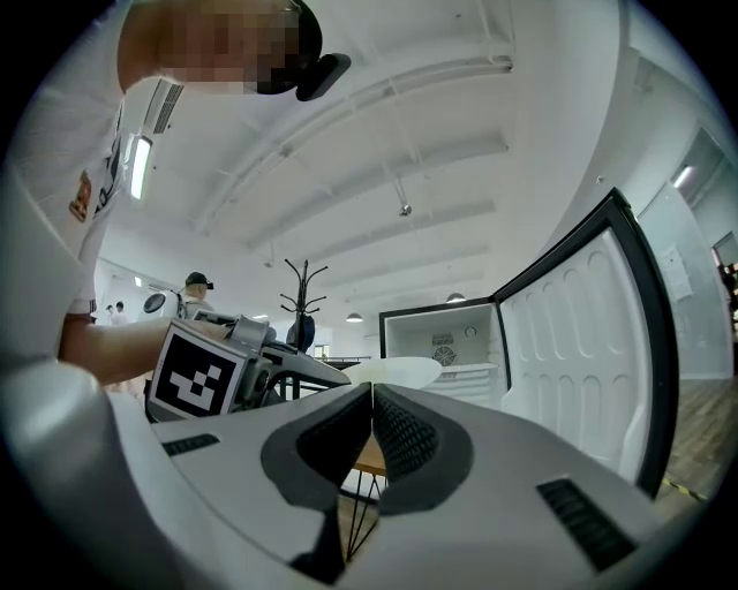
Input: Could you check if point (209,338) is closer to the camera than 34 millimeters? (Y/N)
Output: N
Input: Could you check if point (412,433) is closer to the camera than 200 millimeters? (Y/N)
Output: Y
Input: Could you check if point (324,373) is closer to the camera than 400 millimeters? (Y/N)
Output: Y
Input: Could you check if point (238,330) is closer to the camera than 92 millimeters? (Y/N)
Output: N
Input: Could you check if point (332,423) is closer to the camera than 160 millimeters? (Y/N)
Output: Y
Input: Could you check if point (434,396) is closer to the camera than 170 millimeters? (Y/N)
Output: Y
